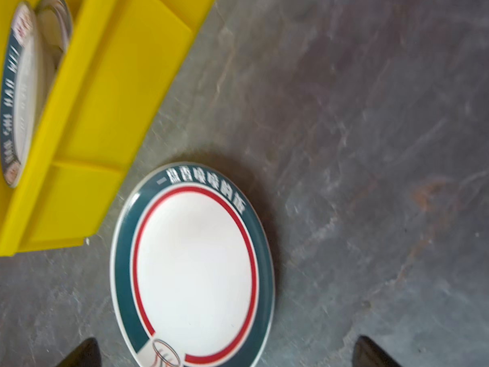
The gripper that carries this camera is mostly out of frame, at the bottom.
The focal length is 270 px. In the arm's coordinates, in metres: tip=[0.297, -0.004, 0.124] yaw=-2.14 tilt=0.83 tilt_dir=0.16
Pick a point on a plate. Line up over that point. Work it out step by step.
Plate: at (192, 279)
Spot straight below the gripper: (314, 297)
Gap right in the image ≈ -0.103 m
Gap up in the image ≈ 0.004 m
Image right, in the arm's axes = (cos(yaw), sin(yaw)) = (cos(-2.14), sin(-2.14)) = (-0.539, -0.842)
Image up, in the arm's axes = (-sin(yaw), cos(yaw)) = (0.842, -0.539)
Move = gap right × image right + gap up × image up = -0.103 × (-0.539, -0.842) + 0.004 × (0.842, -0.539) = (0.059, 0.085) m
Goal = tip + move = (0.297, -0.004) + (0.059, 0.085) = (0.356, 0.081) m
Length of the move = √(0.059² + 0.085²) = 0.103 m
Lined up before the move (within 0.02 m)? 0.103 ≥ 0.02, so no
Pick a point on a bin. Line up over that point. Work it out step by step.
Bin: at (139, 10)
Spot straight below the gripper: (314, 297)
Gap right in the image ≈ -0.099 m
Gap up in the image ≈ 0.198 m
Image right, in the arm's axes = (cos(yaw), sin(yaw)) = (cos(-2.14), sin(-2.14)) = (-0.539, -0.842)
Image up, in the arm's axes = (-sin(yaw), cos(yaw)) = (0.842, -0.539)
Move = gap right × image right + gap up × image up = -0.099 × (-0.539, -0.842) + 0.198 × (0.842, -0.539) = (0.220, -0.023) m
Goal = tip + move = (0.297, -0.004) + (0.220, -0.023) = (0.517, -0.027) m
Length of the move = √(0.220² + (-0.023)²) = 0.221 m
Lined up before the move (within 0.02 m)? 0.221 ≥ 0.02, so no
